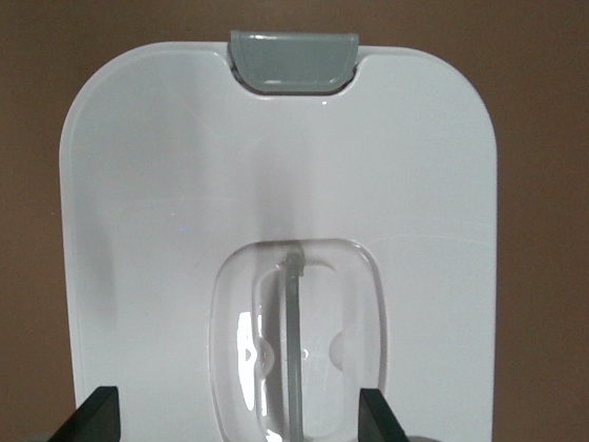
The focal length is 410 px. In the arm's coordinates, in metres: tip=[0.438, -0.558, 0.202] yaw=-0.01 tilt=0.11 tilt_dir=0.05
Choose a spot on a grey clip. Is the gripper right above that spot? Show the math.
Grey clip: pixel (274, 63)
Where the gripper would land: (234, 364)
Error right in the picture ~ 0.024 m
Error up in the picture ~ 0.154 m
Picture right, in the arm's axes = (cos(yaw), sin(yaw)) = (cos(-0.01), sin(-0.01)) = (1.000, -0.010)
Picture up, in the arm's axes = (-sin(yaw), cos(yaw)) = (0.010, 1.000)
Move = error right * picture right + error up * picture up = 0.024 * (1.000, -0.010) + 0.154 * (0.010, 1.000) = (0.026, 0.154) m
Goal = tip + move = (0.438, -0.558) + (0.026, 0.154) = (0.464, -0.404) m
Length of the move = sqrt(0.026**2 + 0.154**2) = 0.156 m
Lined up (within 0.02 m)? 0.156 >= 0.02, so no
